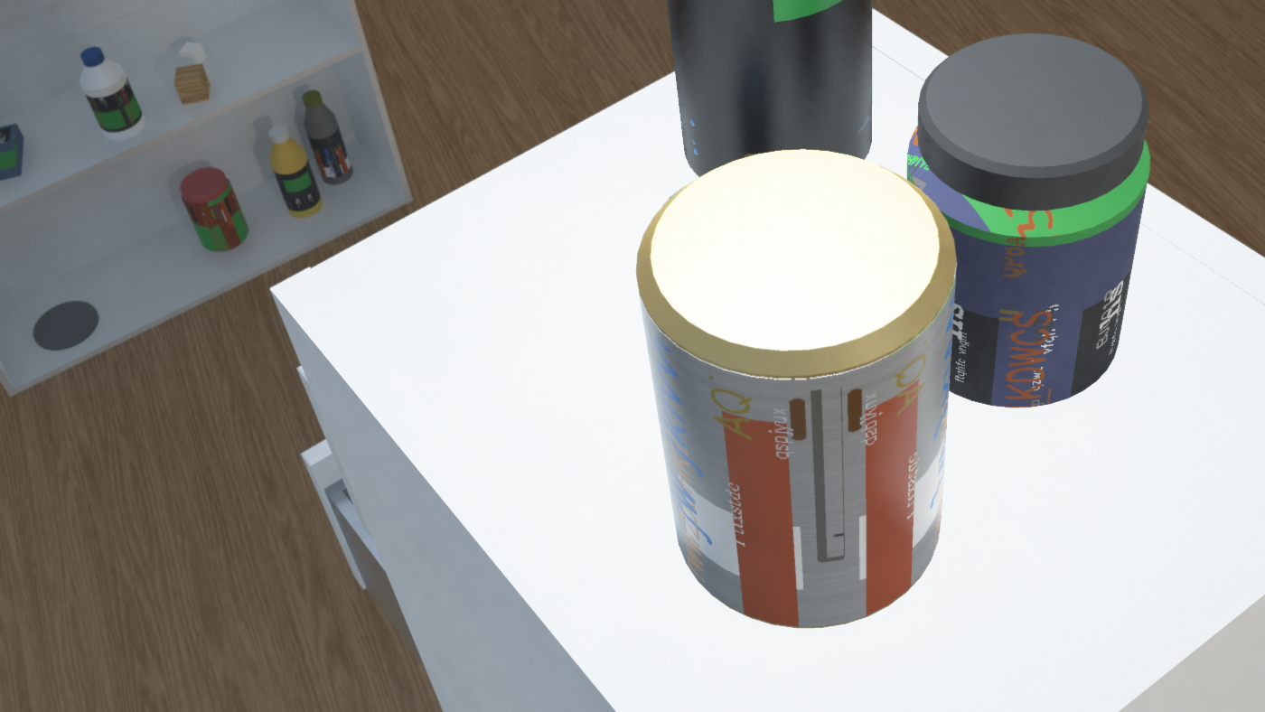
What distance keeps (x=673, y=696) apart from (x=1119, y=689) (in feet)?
0.373

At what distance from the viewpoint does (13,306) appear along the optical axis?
8.168 ft

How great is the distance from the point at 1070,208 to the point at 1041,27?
2.430 meters

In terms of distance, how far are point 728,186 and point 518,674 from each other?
8.06 inches

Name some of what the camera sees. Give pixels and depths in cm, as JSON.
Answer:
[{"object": "jar", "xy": [1034, 209], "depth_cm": 39.3}]

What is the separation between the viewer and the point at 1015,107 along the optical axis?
0.402 metres

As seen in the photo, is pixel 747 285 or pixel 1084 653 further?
pixel 1084 653

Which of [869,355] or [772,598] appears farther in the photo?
[772,598]

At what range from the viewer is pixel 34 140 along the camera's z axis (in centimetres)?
226.1

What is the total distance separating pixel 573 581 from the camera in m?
0.431

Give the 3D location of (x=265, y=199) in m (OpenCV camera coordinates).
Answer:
(-0.620, -0.264, 2.598)

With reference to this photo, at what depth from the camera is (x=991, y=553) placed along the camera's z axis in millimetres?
423

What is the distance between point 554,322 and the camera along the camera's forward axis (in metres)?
0.500

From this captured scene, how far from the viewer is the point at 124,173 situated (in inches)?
97.24

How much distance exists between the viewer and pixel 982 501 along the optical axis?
43.4 centimetres

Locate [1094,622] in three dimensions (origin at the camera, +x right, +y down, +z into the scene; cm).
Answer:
(12.1, 7.0, 40.5)

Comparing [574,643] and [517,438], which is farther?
[517,438]

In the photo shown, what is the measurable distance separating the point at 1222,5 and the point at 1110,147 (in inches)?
99.18
